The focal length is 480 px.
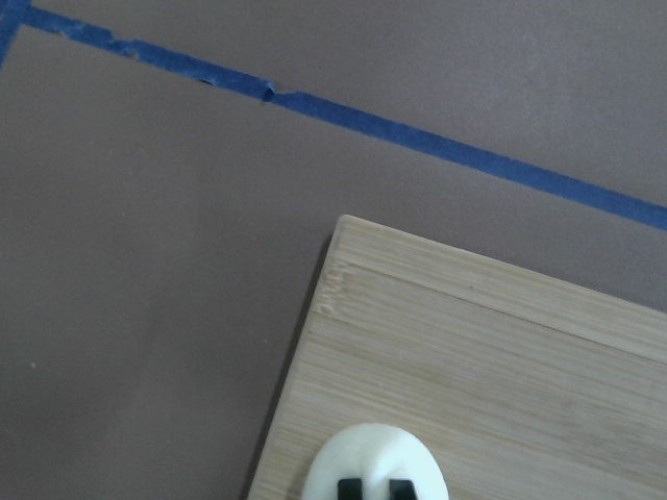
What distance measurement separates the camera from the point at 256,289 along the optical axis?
0.688 feet

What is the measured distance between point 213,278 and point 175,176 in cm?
5.0

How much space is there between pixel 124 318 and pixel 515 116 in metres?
0.197

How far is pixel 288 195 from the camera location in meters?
0.215

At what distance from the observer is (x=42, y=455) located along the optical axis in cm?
20.1

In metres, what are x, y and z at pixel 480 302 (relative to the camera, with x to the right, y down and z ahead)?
(0.061, 0.023, 0.201)

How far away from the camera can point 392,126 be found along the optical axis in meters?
0.220

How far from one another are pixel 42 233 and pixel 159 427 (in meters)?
0.100

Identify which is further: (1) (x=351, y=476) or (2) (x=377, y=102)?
(2) (x=377, y=102)

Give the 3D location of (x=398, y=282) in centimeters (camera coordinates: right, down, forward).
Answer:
(2.7, 1.5, 20.2)

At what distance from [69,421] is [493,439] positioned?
177mm

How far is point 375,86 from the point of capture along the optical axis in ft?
0.729

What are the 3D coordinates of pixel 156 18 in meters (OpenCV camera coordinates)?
(-0.083, -0.109, 0.227)

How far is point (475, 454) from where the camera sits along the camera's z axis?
19.3 cm

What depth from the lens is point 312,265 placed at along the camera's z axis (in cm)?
21.0

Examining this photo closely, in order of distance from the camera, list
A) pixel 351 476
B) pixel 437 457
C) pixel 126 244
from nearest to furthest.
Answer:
pixel 351 476 < pixel 437 457 < pixel 126 244

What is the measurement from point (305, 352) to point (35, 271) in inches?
4.90

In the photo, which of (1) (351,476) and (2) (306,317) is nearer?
(1) (351,476)

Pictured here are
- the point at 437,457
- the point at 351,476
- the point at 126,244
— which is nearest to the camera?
the point at 351,476

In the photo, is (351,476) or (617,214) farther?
(617,214)

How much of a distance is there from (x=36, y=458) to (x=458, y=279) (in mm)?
192

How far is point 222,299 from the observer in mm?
210

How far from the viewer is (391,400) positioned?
0.195m
